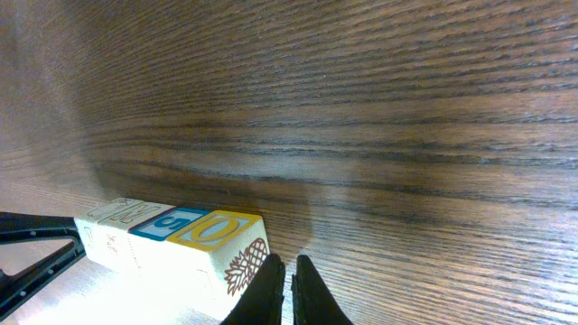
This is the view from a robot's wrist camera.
From where the picture was taken, point (451, 273) is about 0.09 m away.
Measured from the camera, the farther of point (180, 139) and point (535, 289) is point (180, 139).
In the comparison between point (237, 81) and point (91, 268), the closer to the camera is point (237, 81).
The z-distance from the camera to point (334, 227) is 0.11 m.
